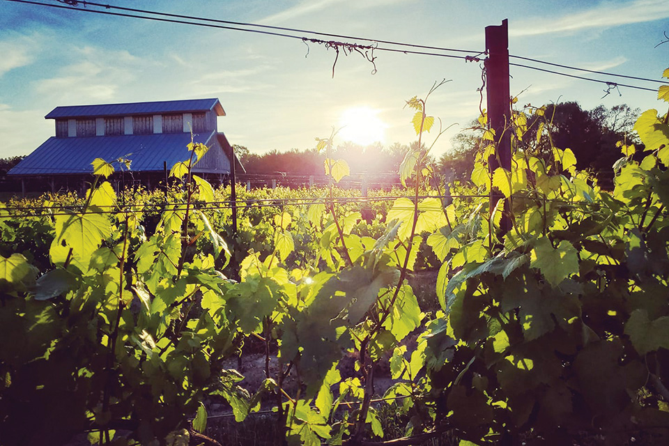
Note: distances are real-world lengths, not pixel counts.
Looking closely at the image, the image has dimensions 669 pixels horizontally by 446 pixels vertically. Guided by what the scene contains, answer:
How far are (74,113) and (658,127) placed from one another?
143 ft

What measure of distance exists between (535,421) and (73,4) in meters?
4.74

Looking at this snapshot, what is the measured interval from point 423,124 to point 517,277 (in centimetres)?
60

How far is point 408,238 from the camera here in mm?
1569

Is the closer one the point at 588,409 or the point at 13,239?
the point at 588,409

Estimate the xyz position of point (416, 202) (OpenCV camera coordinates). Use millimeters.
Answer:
(283, -71, 1525)

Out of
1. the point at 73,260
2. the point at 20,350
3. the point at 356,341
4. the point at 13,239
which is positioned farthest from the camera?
the point at 13,239

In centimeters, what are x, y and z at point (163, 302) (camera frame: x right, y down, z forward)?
(-64, 30, 165)

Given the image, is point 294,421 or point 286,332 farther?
point 294,421

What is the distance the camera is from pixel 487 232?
1.92 metres

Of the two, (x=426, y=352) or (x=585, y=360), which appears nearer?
(x=585, y=360)

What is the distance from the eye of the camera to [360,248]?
164 cm

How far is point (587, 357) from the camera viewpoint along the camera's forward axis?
1.42 m

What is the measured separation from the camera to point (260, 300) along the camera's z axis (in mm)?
1434

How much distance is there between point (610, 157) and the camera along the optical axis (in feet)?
90.6

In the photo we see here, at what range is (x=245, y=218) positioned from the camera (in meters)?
9.16

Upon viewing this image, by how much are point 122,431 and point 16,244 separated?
529 centimetres

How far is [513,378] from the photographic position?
147cm

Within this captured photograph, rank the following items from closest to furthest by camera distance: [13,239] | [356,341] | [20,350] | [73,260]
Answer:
[20,350] → [73,260] → [356,341] → [13,239]

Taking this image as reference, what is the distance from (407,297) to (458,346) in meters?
0.33

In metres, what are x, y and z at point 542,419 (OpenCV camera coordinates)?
(0.69, 0.65, 1.47)

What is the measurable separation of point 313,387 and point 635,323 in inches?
40.4

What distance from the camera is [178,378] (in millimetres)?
1507
